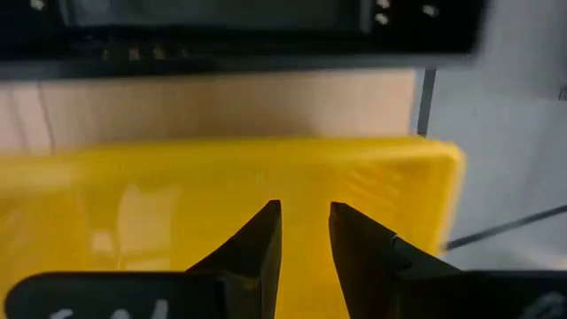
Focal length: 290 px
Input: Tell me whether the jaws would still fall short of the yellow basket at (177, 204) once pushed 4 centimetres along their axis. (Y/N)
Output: Y
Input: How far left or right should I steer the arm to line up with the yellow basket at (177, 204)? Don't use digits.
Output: Seven centimetres left
